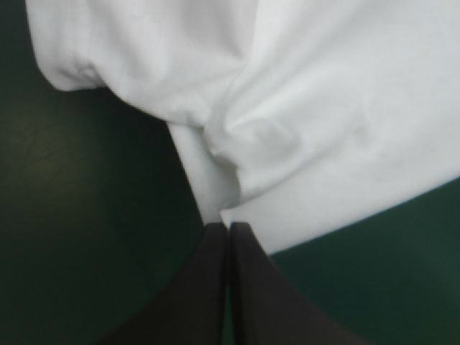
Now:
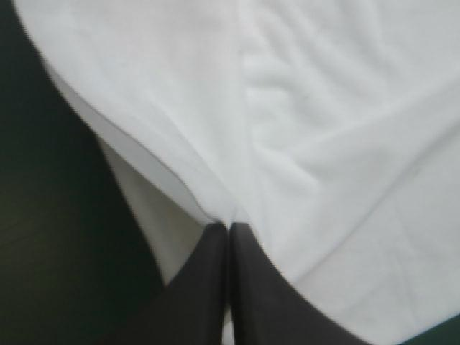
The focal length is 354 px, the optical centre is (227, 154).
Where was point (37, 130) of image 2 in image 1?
out of view
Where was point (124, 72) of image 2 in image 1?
out of view
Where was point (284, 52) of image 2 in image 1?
out of view
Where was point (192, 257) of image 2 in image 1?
on the gripper
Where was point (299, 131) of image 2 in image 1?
out of view
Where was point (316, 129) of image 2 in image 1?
out of view
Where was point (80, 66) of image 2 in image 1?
out of view
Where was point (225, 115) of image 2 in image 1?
out of view
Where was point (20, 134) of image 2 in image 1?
out of view
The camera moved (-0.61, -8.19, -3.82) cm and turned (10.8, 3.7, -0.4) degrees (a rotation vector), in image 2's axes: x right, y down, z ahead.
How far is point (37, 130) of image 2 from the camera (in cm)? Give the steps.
In image 1: out of view, so can't triangulate
Depth: about 17.1 cm
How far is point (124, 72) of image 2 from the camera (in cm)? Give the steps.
In image 1: out of view, so can't triangulate
Depth: about 17.4 cm
